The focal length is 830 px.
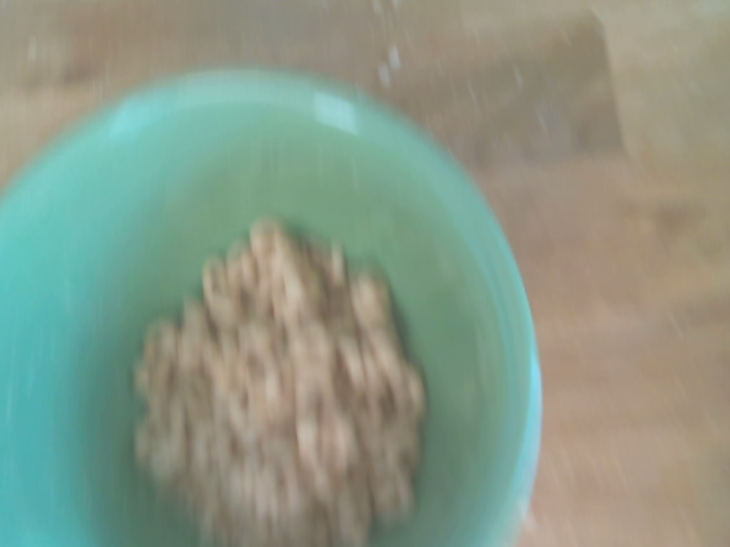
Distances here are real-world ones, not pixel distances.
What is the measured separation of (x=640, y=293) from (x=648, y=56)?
0.08 metres

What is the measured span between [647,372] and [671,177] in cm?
6.7

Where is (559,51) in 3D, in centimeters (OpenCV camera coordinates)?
(6.8, -7.8, 29.2)

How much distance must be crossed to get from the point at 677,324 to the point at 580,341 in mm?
32

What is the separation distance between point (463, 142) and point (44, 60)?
0.495ft

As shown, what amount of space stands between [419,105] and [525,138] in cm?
3.8

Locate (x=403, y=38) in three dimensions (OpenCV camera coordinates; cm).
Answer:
(1.3, -8.3, 29.5)

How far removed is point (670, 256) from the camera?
0.28 metres

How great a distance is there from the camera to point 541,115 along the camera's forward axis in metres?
0.29

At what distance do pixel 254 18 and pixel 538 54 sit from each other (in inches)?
3.98

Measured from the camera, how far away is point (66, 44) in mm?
298

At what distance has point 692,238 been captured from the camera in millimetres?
280

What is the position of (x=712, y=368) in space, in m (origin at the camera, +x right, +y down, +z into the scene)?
(0.113, 0.031, 0.273)

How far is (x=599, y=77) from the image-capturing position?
290 millimetres

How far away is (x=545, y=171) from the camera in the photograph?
0.29 metres

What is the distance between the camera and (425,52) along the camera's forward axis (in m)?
0.29

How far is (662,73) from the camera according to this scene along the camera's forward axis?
28.9 cm

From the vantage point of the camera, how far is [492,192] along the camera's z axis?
11.22 inches
